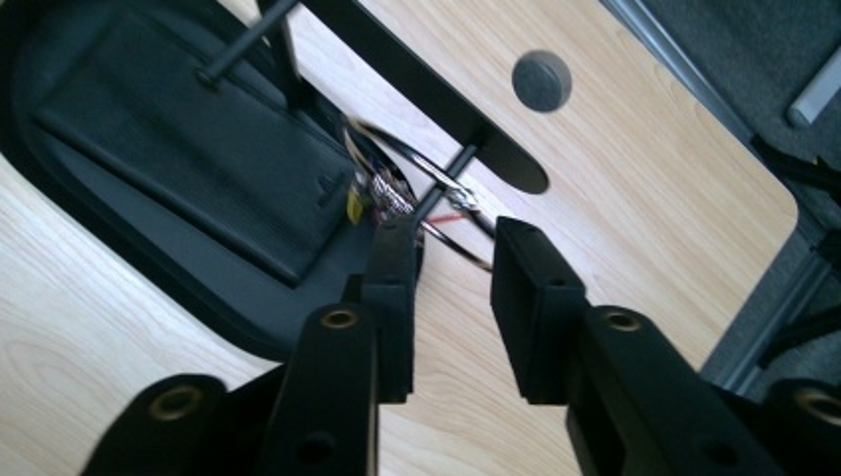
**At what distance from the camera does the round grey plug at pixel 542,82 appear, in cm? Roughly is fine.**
around 33 cm

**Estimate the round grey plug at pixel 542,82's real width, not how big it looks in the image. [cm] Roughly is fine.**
around 5 cm

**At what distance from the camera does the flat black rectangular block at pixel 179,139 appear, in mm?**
around 286 mm

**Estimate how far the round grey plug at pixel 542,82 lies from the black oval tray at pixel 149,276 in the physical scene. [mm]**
around 313 mm

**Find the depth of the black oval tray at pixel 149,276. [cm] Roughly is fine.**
around 28 cm

